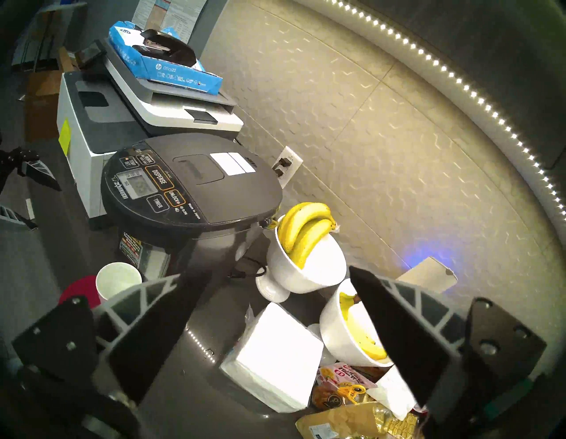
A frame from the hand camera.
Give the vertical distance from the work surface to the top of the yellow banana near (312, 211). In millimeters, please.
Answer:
274 mm.
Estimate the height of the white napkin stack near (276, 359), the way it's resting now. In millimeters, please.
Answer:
99 mm.
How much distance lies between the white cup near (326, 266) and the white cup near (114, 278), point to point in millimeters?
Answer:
492 mm.
